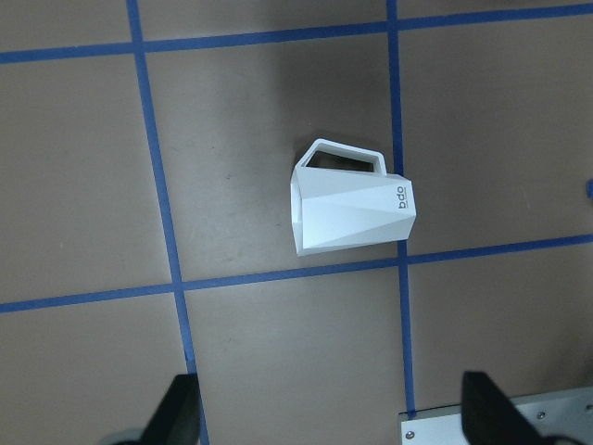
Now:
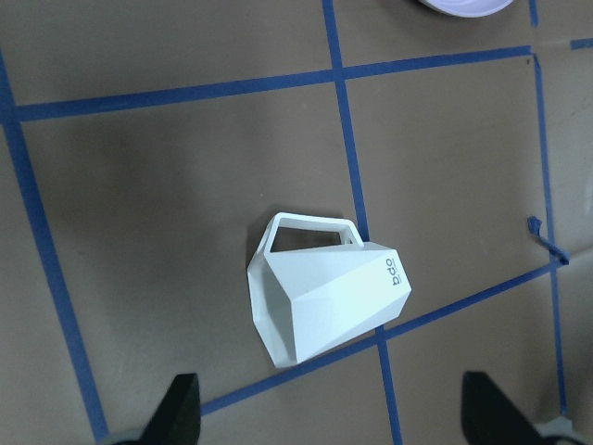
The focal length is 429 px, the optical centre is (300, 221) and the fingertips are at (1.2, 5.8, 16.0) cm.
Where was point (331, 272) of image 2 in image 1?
[343, 186]
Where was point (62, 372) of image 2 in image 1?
[156, 227]
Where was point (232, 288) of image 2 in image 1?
[277, 193]
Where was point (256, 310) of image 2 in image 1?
[294, 213]
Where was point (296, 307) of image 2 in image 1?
[305, 205]
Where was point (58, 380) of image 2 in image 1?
[153, 232]
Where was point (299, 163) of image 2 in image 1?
[345, 101]
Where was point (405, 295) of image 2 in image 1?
[410, 218]
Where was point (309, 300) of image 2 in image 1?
[317, 203]
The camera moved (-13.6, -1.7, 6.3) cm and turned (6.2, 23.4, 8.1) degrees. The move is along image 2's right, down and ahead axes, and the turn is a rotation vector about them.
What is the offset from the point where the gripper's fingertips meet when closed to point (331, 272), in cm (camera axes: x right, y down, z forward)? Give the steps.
In image 1: (343, 186)
Lens distortion: small
Without the rotation = (343, 186) rotated by (-6.2, -23.4, -8.1) degrees = (162, 239)
Disparity in x = 162 - 331 = -169 px
Pixels from centre = 162 - 300 = -138 px
Depth = (focal length * move right - pixels from centre * move ahead) / disparity = (429 * (-13.6) - (-138) * 6.3) / (-169) = (-5834.4 - (-869.4)) / (-169) = -4965 / (-169) = 29.4 cm
Right of the camera = (x - centre x) * depth / focal length = (331 - 300) * 29.4 / 429 = 2.1 cm
Down from the camera = (y - centre y) * depth / focal length = (272 - 221) * 29.4 / 429 = 3.5 cm
From the fingertips = (right, down, depth) - fingertips = (2.1, 3.5, 29.4) - (1.2, 5.8, 16.0) = (0.9, -2.3, 13.4) cm
If I closed now, would that point be between the fingertips? no
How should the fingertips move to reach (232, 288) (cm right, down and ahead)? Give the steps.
In image 1: (277, 193)
Lens distortion: small
Without the rotation = (277, 193) rotated by (-6.2, -23.4, -8.1) degrees = (86, 257)
Disparity in x = 86 - 232 = -146 px
Pixels from centre = 86 - 300 = -214 px
Depth = (focal length * move right - pixels from centre * move ahead) / disparity = (429 * (-13.6) - (-214) * 6.3) / (-146) = (-5834.4 - (-1348.2)) / (-146) = -4486.2 / (-146) = 30.7 cm
Right of the camera = (x - centre x) * depth / focal length = (232 - 300) * 30.7 / 429 = -4.9 cm
Down from the camera = (y - centre y) * depth / focal length = (288 - 221) * 30.7 / 429 = 4.8 cm
From the fingertips = (right, down, depth) - fingertips = (-4.9, 4.8, 30.7) - (1.2, 5.8, 16.0) = (-6.1, -1.0, 14.7) cm
If I closed now, would that point be between the fingertips? no
